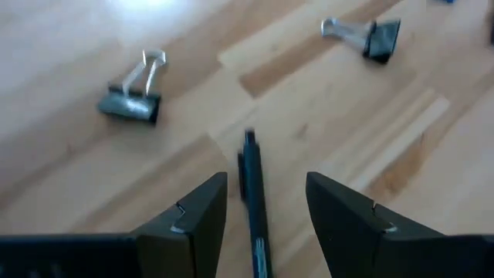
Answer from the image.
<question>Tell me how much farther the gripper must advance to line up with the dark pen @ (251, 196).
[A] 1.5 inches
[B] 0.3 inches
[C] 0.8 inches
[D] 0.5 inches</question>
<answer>A</answer>
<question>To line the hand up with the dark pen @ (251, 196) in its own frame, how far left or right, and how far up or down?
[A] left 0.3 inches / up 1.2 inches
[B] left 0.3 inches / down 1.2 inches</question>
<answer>B</answer>
